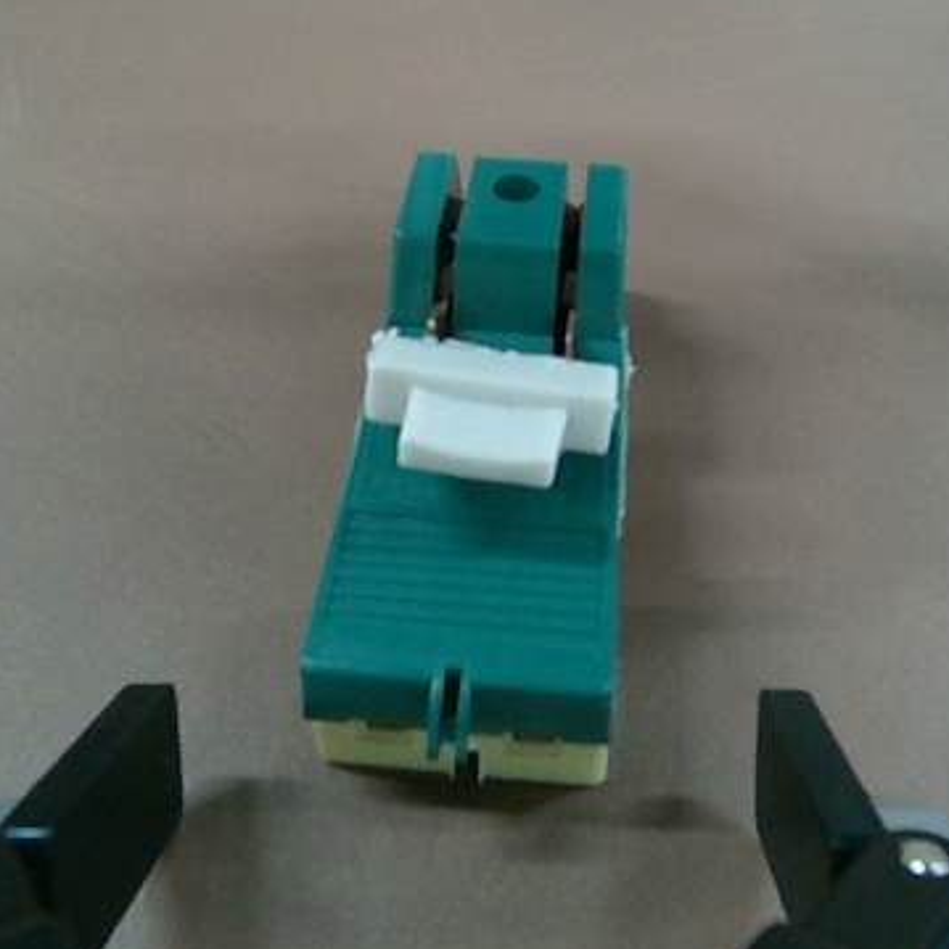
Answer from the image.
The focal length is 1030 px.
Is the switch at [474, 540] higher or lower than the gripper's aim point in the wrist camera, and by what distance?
Up 37 millimeters.
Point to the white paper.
Not in this picture.
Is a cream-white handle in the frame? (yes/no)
Yes.
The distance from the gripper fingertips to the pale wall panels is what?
No pale wall panels in this image.
